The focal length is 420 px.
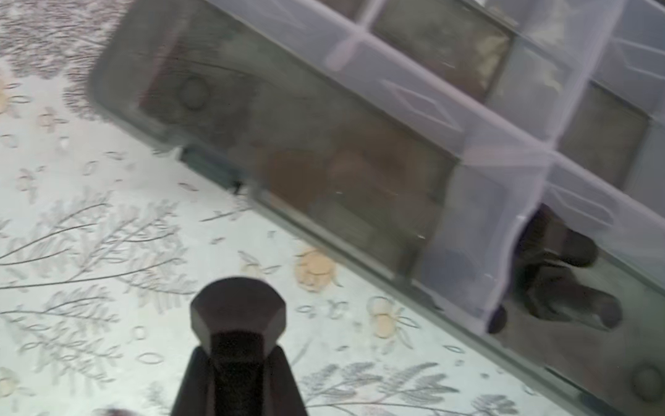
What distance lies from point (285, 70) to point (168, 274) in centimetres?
10.4

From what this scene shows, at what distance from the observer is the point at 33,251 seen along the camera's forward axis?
0.170 meters

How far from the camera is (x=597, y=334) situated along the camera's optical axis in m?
0.235

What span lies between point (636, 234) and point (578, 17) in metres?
0.080

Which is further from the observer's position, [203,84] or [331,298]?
[331,298]

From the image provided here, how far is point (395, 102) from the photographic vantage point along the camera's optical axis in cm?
18.6

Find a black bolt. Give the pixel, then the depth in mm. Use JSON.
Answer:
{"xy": [239, 309], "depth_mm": 94}

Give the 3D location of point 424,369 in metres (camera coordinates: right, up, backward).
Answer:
(0.039, -0.066, -0.217)

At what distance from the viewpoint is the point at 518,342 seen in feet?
0.744

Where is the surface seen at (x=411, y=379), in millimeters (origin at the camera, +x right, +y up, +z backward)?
(33, -71, -216)

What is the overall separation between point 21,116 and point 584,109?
27.0 cm

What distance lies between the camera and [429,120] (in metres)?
0.185

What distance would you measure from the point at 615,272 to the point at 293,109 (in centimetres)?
16.8

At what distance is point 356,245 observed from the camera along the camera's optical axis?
0.205 metres

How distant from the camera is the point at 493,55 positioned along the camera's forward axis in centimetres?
21.6

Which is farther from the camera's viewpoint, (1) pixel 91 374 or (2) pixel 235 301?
(1) pixel 91 374

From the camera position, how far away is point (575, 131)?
0.748 feet
